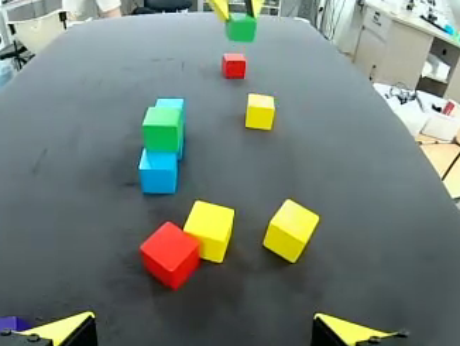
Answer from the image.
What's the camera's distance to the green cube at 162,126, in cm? 23.8
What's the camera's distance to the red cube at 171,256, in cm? 19.4
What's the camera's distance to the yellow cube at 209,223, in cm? 21.1
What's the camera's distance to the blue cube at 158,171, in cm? 24.8
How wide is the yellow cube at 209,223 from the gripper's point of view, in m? 0.033
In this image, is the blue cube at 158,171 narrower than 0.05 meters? yes
